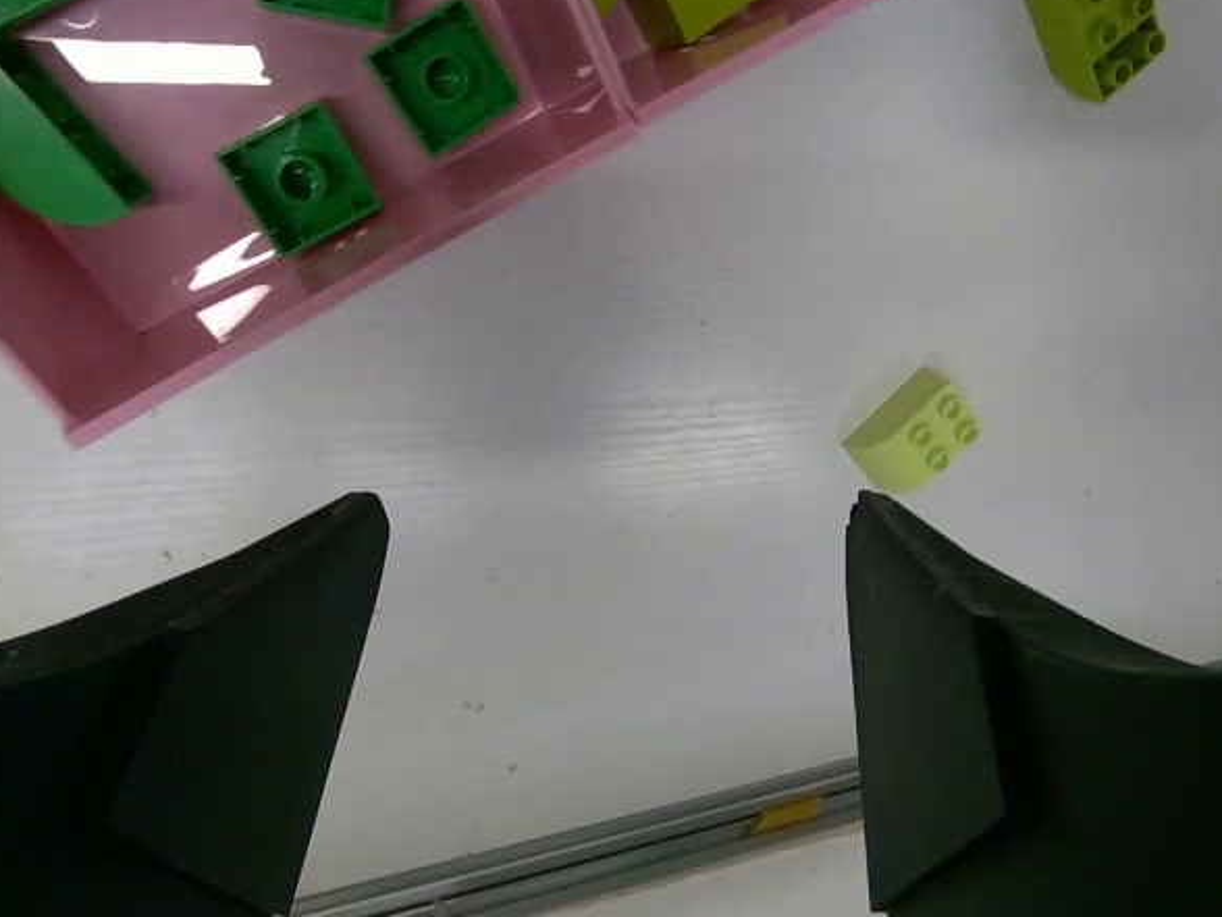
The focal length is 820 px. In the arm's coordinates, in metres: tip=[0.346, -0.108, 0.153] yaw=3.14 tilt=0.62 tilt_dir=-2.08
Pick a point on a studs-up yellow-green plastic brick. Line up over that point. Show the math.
Studs-up yellow-green plastic brick: at (923, 427)
Going straight down, the gripper lands at: (464, 337)
Offset right in the image ≈ 0.177 m
Offset up in the image ≈ -0.045 m
Image right, in the arm's axes = (cos(yaw), sin(yaw)) = (cos(3.14), sin(3.14)) = (-1.000, 0.002)
Image up, in the arm's axes = (-sin(yaw), cos(yaw)) = (-0.002, -1.000)
Move = offset right · image right + offset up · image up = 0.177 · (-1.000, 0.002) + (-0.045) · (-0.002, -1.000) = (-0.177, 0.045) m
Goal = tip + move = (0.346, -0.108) + (-0.177, 0.045) = (0.169, -0.063) m
Distance to move = √((-0.177)² + 0.045²) = 0.183 m
Lined up to begin with (within 0.02 m)? 0.183 ≥ 0.02, so no
